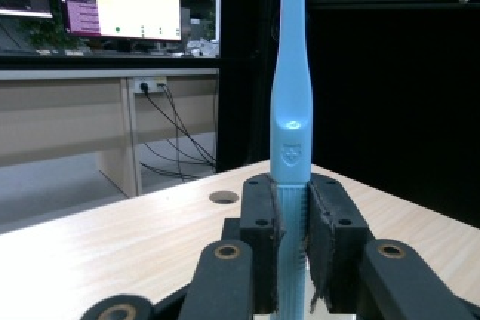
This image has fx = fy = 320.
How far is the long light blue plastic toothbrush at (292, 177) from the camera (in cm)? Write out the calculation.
Actual size ≈ 1.1 cm
Edge pixels: (273, 177), (308, 177)
Apparent size = 308 - 273 = 35 px
Distance from the camera = focal length · actual size / apparent size = 320 · 1.1 / 35 = 10.1 cm
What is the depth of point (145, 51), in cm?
162.5
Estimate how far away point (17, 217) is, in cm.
143.3
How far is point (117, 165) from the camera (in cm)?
163.3
